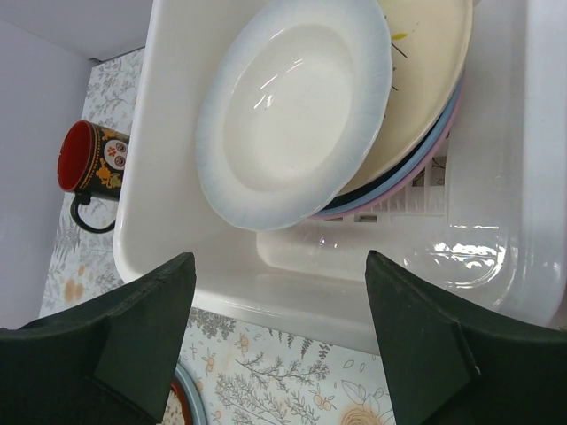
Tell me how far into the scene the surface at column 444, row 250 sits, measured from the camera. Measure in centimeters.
26.4cm
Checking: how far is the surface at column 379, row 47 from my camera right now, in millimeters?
192mm
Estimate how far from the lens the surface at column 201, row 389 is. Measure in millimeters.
421mm
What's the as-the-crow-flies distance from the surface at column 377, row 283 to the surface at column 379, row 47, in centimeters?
13.4cm
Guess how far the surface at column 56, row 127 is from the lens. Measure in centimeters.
76.0cm
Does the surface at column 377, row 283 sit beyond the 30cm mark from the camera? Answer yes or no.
no
